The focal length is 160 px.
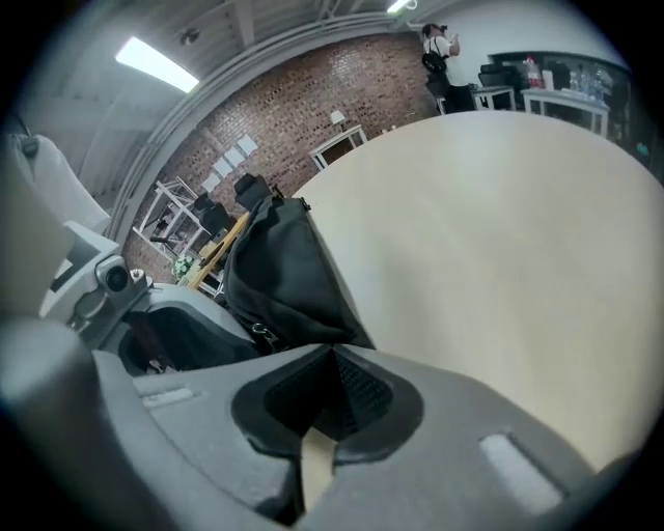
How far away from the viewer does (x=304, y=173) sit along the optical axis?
2.526 m

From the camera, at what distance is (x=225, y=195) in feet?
7.372

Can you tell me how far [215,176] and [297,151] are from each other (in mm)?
1438

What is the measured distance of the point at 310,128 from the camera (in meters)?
2.100

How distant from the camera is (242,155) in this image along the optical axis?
1992 mm

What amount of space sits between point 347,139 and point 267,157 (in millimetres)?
1440

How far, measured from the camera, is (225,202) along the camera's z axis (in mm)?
2311

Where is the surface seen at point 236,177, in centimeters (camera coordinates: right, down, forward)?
(-167.0, -147.6, 215.4)

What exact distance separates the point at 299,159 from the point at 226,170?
1.236 meters

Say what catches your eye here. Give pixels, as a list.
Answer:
- bag (286, 274)

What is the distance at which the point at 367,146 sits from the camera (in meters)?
0.541

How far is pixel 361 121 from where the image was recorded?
224.3cm

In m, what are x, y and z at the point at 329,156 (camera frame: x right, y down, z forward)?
(-0.123, -1.993, 2.494)

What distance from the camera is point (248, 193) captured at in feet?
6.220

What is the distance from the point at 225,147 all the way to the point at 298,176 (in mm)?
1317
